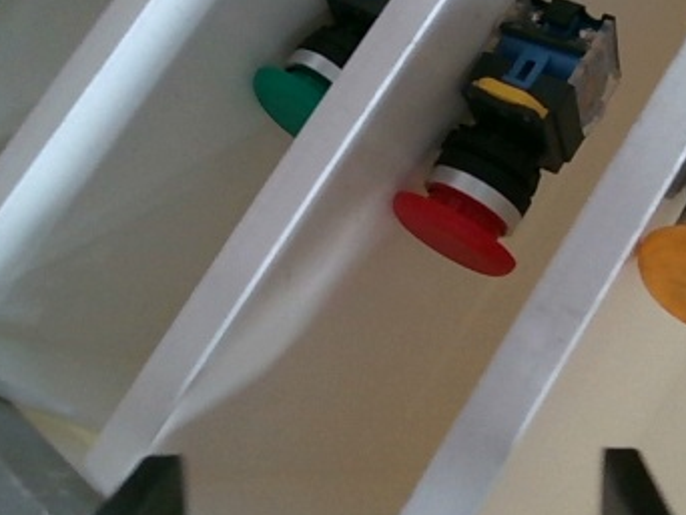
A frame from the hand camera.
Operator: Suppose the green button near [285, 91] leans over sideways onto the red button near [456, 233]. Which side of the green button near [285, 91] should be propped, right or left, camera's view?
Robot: Right
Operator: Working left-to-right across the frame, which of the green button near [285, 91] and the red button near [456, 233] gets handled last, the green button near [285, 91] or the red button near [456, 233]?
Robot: The red button
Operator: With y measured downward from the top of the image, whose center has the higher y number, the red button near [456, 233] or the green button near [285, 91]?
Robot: The red button
